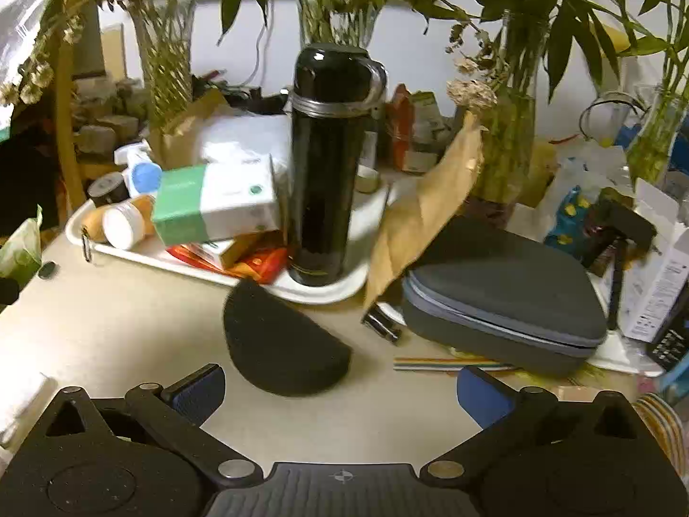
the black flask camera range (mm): 236
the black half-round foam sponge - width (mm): 76
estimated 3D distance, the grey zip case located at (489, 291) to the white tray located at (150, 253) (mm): 375
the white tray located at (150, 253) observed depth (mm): 388
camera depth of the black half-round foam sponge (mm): 291
